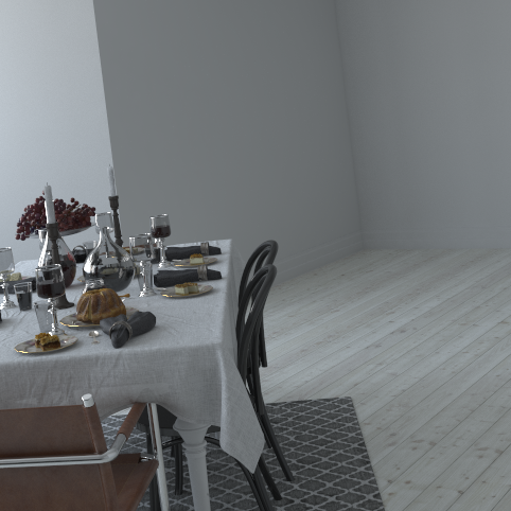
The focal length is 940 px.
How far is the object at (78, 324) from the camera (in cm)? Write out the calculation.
Edge pixels: (59, 321), (136, 313)
Physical size ≈ 24.7 cm
Size in pixels = √((136 - 59)² + (321 - 313)²) = 77 px
Depth = focal length × physical size / size in pixels = 940 × 24.7 / 77 = 301.5 cm
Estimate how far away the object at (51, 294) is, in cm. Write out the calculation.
Edge pixels: (49, 264), (53, 333)
Physical size ≈ 21.0 cm
Size in pixels = √((53 - 49)² + (333 - 264)²) = 69 px
Depth = focal length × physical size / size in pixels = 940 × 21.0 / 69 = 286.1 cm
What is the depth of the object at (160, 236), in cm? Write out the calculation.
Edge pixels: (159, 214), (163, 268)
Physical size ≈ 22.5 cm
Size in pixels = √((163 - 159)² + (268 - 214)²) = 54 px
Depth = focal length × physical size / size in pixels = 940 × 22.5 / 54 = 391.7 cm
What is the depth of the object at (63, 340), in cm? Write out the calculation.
Edge pixels: (14, 348), (76, 341)
Physical size ≈ 18.3 cm
Size in pixels = √((76 - 14)² + (348 - 341)²) = 62 px
Depth = focal length × physical size / size in pixels = 940 × 18.3 / 62 = 277.5 cm
